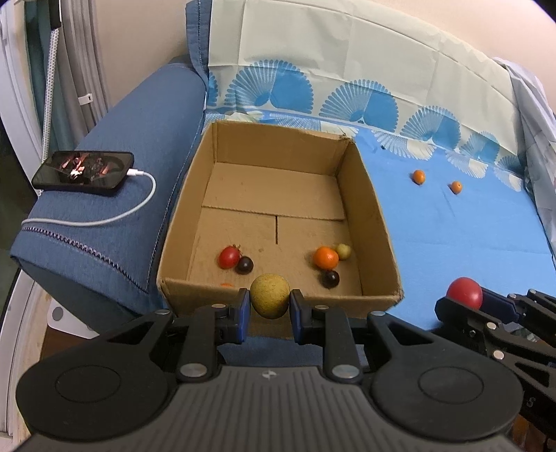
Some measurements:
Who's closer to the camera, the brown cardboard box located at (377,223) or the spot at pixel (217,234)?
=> The brown cardboard box located at (377,223).
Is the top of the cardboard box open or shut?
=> Open
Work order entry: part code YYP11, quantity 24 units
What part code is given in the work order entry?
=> YYP11
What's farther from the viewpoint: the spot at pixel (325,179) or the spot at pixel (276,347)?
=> The spot at pixel (325,179).
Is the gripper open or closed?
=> The gripper looks closed, with a yellow ball-like object at its tip.
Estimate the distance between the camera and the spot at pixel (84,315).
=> About 299 mm.
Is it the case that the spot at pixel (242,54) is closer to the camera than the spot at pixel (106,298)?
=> No.
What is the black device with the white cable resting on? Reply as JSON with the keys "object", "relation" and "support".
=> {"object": "black device with white cable", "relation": "on", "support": "blue padded armrest"}
